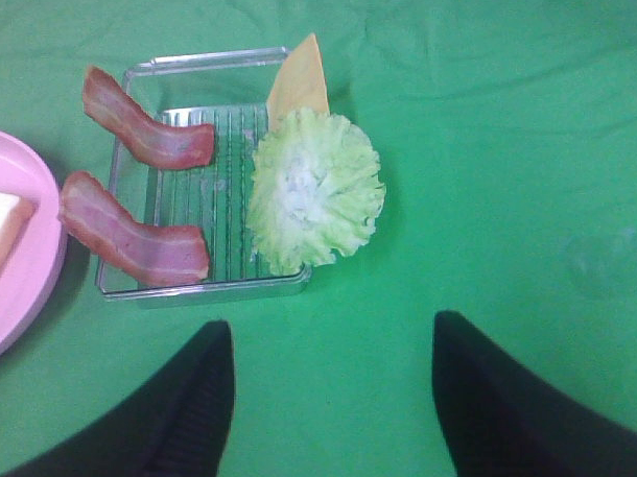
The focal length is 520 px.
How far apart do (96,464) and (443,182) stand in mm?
359

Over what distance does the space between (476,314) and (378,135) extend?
0.160 metres

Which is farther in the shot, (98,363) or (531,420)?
(98,363)

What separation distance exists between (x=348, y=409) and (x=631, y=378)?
0.179 metres

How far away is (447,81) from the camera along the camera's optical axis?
1.429 feet

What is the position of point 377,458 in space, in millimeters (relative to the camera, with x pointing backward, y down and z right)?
(-323, 133, 36)

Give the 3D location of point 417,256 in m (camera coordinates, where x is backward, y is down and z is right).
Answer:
(-0.373, 0.013, 0.071)

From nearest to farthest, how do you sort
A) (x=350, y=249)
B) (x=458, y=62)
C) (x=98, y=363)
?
(x=350, y=249), (x=98, y=363), (x=458, y=62)

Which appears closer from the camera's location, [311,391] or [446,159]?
[311,391]

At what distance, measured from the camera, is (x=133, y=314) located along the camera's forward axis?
1.207ft

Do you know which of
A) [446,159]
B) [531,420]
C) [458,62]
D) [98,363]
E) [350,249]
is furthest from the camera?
[458,62]

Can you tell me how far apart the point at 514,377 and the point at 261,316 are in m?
0.284

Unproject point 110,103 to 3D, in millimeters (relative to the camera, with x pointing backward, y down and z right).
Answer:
(-368, -95, -147)

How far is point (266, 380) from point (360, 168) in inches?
5.95

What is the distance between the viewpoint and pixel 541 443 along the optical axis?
0.070m

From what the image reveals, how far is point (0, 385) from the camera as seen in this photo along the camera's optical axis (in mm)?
354

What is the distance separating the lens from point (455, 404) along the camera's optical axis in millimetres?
105

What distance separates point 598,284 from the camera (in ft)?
1.174

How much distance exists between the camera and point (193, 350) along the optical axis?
101mm

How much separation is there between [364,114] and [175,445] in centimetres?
37.6

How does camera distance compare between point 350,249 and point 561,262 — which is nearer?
point 350,249

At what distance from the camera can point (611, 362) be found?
33.7 cm

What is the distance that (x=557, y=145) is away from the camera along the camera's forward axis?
40.4 cm
